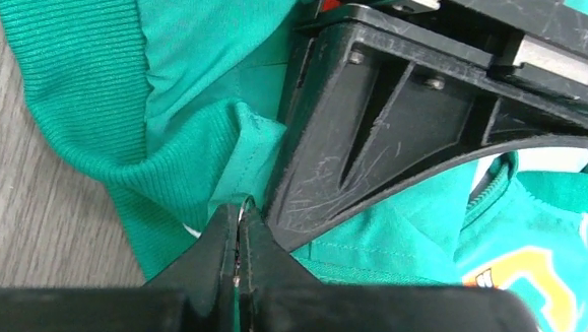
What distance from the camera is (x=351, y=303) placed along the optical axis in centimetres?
3.4

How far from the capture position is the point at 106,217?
0.16 metres

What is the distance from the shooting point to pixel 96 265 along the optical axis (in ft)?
0.52

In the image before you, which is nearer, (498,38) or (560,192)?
(498,38)

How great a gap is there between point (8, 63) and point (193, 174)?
2.75 inches

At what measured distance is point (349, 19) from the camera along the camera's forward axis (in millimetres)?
127

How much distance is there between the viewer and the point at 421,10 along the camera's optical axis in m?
0.12

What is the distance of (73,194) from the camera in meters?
0.15

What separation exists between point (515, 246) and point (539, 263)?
0.03 metres

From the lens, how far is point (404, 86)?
14.6 centimetres

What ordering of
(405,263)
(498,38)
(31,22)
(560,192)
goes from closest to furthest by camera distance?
(31,22) < (498,38) < (405,263) < (560,192)

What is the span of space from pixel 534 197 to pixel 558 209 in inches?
0.80

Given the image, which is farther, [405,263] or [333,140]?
[405,263]

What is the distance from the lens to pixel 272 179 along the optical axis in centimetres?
14.9

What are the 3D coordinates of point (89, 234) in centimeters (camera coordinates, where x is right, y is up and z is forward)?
(-7.5, -2.5, 15.5)

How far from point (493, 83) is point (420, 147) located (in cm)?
3.0

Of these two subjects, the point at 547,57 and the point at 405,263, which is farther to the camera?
the point at 405,263

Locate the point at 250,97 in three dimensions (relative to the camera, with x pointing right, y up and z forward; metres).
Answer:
(-0.017, 0.026, 0.165)

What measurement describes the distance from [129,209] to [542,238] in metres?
0.25

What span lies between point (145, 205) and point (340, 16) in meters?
0.10

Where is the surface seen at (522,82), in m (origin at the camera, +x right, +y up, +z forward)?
(0.069, 0.025, 0.141)

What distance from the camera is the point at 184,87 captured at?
0.15 metres

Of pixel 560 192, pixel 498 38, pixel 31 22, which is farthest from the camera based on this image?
pixel 560 192
